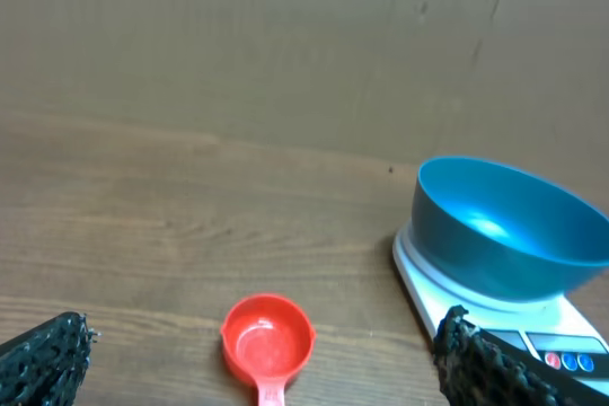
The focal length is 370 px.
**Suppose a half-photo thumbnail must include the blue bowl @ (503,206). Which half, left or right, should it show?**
right

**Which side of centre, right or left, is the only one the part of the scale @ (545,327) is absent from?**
left

